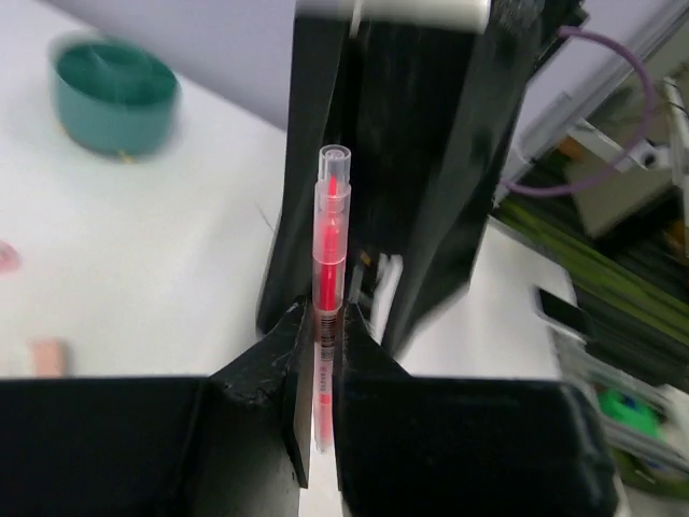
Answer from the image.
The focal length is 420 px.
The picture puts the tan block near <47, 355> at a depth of 38 cm.
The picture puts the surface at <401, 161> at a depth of 18 cm.
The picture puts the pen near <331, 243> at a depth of 12 cm.
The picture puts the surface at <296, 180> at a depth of 15 cm.
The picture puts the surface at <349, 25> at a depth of 15 cm.
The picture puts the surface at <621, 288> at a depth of 319 cm.
